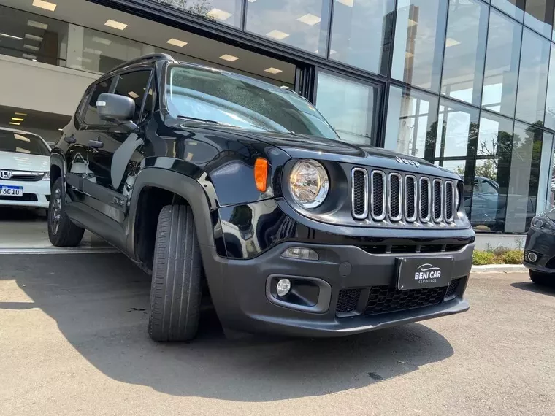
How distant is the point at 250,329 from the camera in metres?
2.25

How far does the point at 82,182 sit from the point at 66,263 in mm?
944

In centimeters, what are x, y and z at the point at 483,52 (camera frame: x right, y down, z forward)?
(459, -348, 1020)

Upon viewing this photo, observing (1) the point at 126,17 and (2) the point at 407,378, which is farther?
(1) the point at 126,17

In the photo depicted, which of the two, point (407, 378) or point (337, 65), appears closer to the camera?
point (407, 378)

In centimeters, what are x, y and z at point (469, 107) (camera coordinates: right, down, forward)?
(424, -222, 1009)

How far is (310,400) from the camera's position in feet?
7.14

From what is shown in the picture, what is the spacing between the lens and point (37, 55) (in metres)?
12.6

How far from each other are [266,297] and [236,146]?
78 cm

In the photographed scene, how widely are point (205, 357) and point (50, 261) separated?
8.36ft

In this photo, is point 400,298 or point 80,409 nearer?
point 80,409

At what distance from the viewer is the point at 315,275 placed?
2170 mm

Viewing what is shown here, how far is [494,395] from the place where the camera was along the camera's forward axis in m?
2.41

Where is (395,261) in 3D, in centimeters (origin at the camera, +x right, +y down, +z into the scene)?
(61, 28, 235)

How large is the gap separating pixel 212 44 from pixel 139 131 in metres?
9.82

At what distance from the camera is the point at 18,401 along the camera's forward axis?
200 centimetres

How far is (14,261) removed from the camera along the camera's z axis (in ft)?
14.1

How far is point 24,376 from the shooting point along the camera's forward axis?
2.22m

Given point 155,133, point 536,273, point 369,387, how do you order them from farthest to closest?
1. point 536,273
2. point 155,133
3. point 369,387

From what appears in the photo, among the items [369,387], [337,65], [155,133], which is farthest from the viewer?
[337,65]

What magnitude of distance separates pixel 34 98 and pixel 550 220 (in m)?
12.6

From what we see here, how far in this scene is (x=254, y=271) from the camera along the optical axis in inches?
85.2

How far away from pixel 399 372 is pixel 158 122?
83.7 inches
